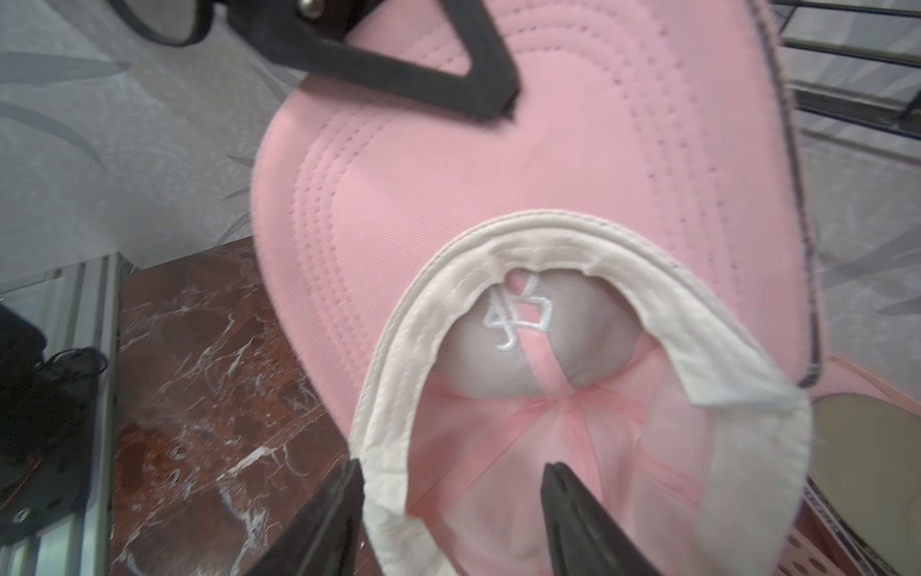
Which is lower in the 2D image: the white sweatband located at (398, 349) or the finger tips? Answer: the finger tips
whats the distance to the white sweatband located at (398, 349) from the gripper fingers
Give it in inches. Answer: about 1.8 inches
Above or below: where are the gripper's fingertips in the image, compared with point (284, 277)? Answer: below
